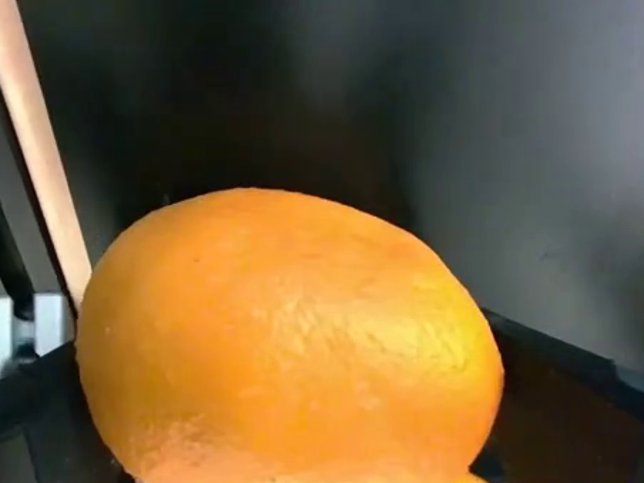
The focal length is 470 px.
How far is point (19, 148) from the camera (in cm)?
10.1
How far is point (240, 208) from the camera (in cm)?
7.7
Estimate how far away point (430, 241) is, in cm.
12.5
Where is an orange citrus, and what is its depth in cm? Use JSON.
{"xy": [288, 358], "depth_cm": 6.7}
